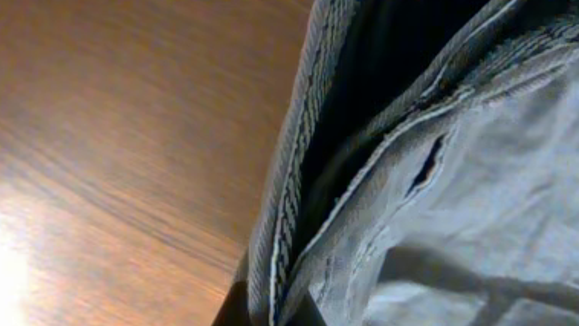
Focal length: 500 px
Tell me how far into the scene point (2, 132) sits, measured from the camera. (Unit: centimetres) Answer: approximately 31.7 centimeters
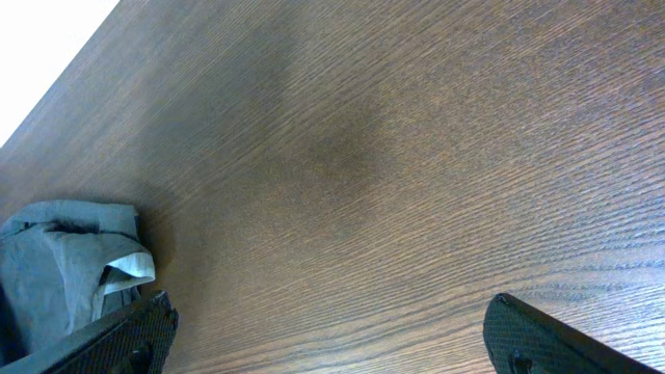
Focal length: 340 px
Tell me how far into the scene point (466, 80) sits, measured from the camera. (Unit: centimetres) Answer: approximately 20.9 centimeters
